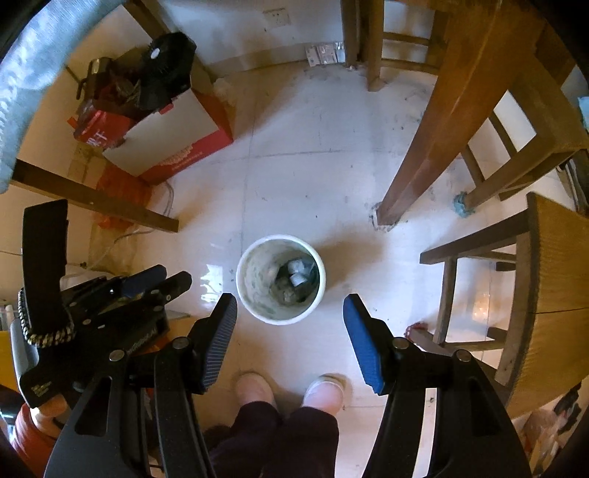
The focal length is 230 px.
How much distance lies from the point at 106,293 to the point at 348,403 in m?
0.66

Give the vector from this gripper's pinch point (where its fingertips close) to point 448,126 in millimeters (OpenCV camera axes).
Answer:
(158, -153, 31)

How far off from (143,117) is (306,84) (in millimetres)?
570

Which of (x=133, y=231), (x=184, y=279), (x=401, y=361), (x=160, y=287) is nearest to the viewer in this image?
(x=401, y=361)

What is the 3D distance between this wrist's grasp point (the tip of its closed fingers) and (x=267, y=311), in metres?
0.35

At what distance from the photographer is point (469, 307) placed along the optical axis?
490mm

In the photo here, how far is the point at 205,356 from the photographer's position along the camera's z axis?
0.238 feet

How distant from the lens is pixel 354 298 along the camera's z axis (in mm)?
112

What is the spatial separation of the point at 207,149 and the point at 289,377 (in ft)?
2.48

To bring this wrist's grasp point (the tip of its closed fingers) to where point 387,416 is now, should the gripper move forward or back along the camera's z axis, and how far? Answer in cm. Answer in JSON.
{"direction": "back", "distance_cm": 8.3}

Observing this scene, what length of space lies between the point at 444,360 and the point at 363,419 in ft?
2.24

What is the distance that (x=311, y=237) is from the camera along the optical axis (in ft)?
2.00

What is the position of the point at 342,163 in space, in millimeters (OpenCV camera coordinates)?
(160, -235, 620)

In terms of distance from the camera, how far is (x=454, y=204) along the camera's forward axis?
1.750ft

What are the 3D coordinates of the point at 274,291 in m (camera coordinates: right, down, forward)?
(-0.032, 0.119, 0.560)

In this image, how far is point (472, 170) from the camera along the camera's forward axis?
411 millimetres

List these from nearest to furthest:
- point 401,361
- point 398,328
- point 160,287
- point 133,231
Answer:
point 401,361, point 160,287, point 398,328, point 133,231

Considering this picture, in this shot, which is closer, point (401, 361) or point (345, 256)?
point (401, 361)

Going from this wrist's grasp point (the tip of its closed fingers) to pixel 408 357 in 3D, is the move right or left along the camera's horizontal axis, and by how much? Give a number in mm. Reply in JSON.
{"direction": "right", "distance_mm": 43}

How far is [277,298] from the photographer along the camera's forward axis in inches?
21.80

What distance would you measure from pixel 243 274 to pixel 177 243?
0.36 meters

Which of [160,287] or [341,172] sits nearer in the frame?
[160,287]

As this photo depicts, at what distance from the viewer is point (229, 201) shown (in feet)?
2.20

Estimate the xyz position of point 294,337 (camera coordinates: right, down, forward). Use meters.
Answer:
(0.019, 0.257, 0.586)

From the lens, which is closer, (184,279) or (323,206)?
(184,279)

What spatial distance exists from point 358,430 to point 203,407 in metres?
0.53

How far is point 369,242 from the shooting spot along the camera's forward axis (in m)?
0.58
